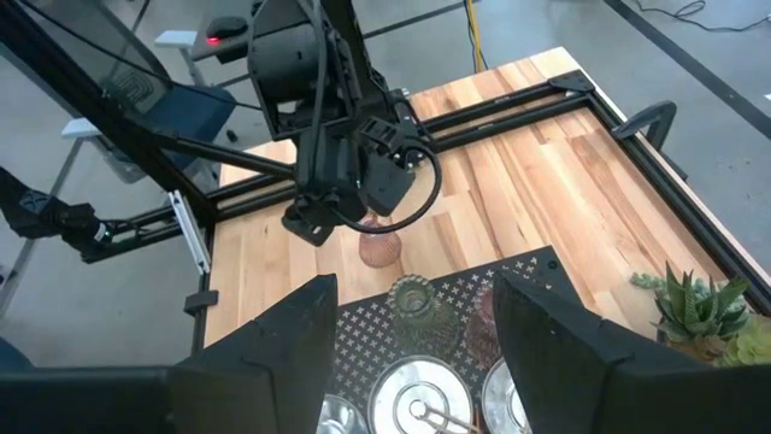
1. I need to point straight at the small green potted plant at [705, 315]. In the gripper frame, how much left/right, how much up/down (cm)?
30.0 centimetres right; 16.2 centimetres down
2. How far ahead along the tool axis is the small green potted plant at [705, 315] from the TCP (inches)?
8.7 inches
